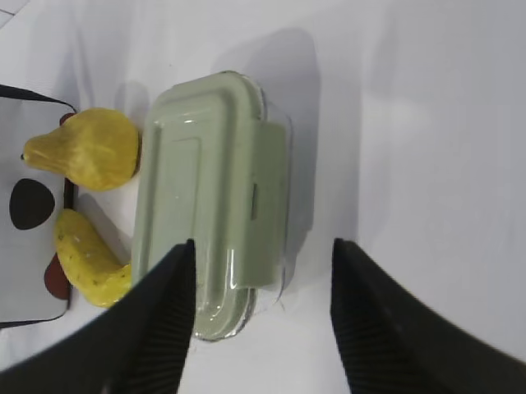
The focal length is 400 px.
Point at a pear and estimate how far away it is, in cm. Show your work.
Pixel: (92, 149)
Opposite edges: (71, 180), (98, 108)
Apparent size = √((98 − 71)² + (180 − 108)²) = 77 px
Physical size ≈ 6.5 cm
Depth = focal length × physical size / apparent size = 400 × 6.5 / 77 = 33.8 cm
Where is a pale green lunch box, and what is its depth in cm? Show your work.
Pixel: (214, 186)
Opposite edges: (205, 339), (216, 74)
Apparent size = √((216 − 205)² + (339 − 74)²) = 265 px
Physical size ≈ 14.3 cm
Depth = focal length × physical size / apparent size = 400 × 14.3 / 265 = 21.6 cm
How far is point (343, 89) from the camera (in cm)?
23.7
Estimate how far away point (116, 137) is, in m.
0.338
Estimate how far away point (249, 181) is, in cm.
20.5
